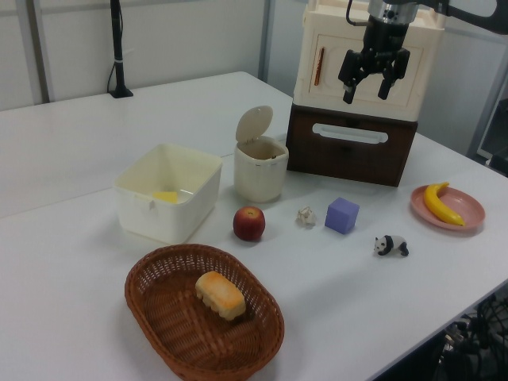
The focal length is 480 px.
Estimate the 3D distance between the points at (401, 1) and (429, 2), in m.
0.053
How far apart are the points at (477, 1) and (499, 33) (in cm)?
5.2
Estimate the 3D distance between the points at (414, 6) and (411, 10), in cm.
0.8
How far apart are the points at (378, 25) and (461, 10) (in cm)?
24.0
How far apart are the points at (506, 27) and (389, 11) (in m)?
0.271
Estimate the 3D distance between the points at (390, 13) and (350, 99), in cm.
17.9
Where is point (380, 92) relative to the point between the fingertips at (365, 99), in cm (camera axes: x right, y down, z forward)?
3.6, -1.9, 1.9
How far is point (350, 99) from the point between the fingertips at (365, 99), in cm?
5.0
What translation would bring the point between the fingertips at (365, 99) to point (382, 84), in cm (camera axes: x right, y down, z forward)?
3.8, -3.3, 0.9
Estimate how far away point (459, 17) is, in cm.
66.1
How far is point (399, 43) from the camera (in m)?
0.897
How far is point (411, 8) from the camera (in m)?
0.851
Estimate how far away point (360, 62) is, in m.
0.937
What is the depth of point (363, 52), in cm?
92.4
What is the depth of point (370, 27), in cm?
89.7
